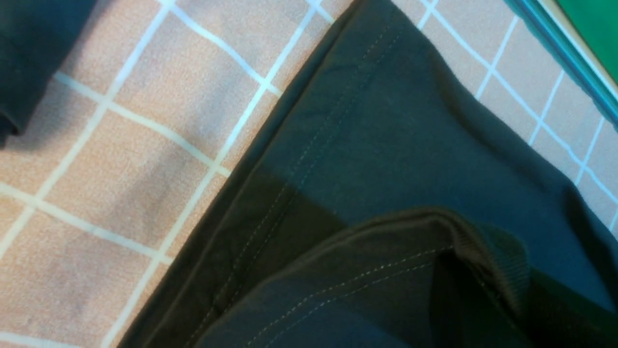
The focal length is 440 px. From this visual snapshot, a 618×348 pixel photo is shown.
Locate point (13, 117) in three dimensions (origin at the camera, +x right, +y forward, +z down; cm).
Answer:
(-8.3, 12.3, -1.7)

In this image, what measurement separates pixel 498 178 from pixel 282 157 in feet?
0.408

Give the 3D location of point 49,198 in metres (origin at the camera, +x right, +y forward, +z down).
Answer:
(-0.080, 0.135, 0.006)

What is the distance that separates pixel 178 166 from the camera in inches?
6.01

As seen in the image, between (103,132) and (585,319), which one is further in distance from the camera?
(103,132)

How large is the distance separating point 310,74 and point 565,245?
0.190 m

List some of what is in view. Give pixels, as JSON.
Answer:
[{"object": "stitched hem", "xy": [348, 282]}]

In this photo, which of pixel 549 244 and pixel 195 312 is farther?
pixel 549 244

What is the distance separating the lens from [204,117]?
156mm

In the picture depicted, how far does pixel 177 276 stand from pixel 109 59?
0.077 m

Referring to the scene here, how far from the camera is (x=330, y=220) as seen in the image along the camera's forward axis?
0.601ft

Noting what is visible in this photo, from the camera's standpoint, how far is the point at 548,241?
251mm

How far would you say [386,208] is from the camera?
19.8 cm

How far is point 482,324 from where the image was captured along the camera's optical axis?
8.8 centimetres

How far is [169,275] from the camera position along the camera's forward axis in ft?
0.509

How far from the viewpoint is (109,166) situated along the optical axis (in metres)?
0.142

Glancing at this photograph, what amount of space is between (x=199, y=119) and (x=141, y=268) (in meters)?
0.055
